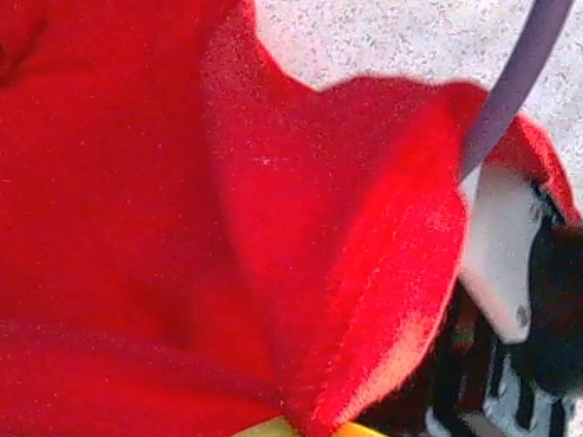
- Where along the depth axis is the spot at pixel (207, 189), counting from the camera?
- 389 mm
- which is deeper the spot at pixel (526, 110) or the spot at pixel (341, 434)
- the spot at pixel (526, 110)
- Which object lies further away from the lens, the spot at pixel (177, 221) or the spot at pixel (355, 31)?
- the spot at pixel (355, 31)
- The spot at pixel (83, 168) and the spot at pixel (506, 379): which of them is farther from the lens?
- the spot at pixel (83, 168)
